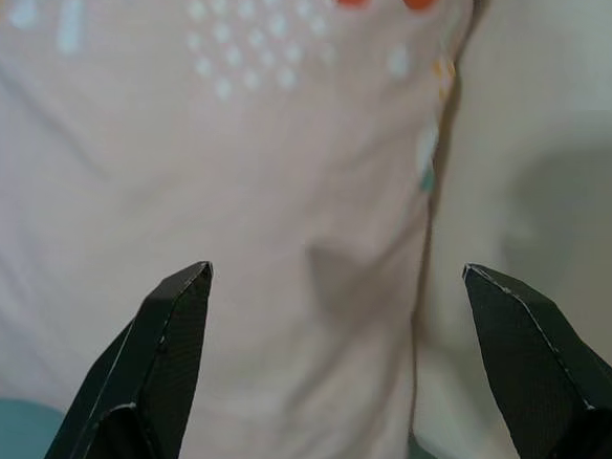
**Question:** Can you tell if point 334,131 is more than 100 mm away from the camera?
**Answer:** Yes.

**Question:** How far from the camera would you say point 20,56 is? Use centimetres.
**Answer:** It's roughly 19.0 cm from the lens.

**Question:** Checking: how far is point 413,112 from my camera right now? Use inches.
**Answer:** The camera is 8.2 in from point 413,112.

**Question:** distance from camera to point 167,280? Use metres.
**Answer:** The camera is 0.102 m from point 167,280.

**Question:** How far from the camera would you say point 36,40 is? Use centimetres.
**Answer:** Estimated at 18.8 cm.

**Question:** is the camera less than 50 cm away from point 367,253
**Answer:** Yes.

